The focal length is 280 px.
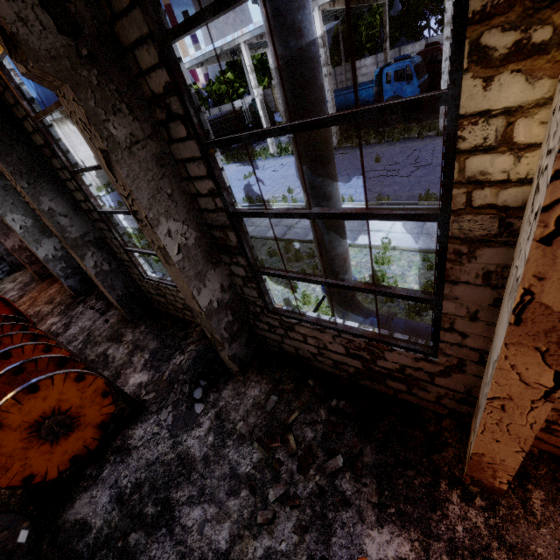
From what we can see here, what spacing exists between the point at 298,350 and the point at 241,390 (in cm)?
149

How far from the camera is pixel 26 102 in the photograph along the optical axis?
5.45 m

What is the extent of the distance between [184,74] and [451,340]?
4.52 meters

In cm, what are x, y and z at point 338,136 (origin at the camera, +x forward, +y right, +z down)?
(2083, 433, -1071)

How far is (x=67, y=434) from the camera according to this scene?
5.04 meters

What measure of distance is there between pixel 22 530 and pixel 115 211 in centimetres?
567

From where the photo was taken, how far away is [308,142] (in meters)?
3.86

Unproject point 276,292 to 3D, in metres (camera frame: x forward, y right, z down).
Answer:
(8.77, -0.10, 0.40)

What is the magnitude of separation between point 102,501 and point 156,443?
3.62ft

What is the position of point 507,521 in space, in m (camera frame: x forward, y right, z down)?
(3.30, 2.68, 2.85)

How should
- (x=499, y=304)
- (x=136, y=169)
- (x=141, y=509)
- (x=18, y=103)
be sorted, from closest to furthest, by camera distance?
(x=499, y=304) < (x=136, y=169) < (x=141, y=509) < (x=18, y=103)

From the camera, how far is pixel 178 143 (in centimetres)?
378

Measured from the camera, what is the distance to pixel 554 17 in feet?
5.12

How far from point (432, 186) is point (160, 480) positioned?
12.9 meters

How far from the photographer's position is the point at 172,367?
22.4ft

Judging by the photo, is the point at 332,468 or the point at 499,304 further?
the point at 332,468

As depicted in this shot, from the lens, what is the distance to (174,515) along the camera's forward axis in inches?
172

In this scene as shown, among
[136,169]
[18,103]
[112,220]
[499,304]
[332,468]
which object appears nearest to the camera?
[499,304]

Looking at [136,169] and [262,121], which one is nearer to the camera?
[136,169]

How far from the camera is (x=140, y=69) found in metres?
3.34

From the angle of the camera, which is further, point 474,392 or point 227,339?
point 227,339

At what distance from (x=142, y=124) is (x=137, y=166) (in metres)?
0.53

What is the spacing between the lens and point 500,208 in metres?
2.26
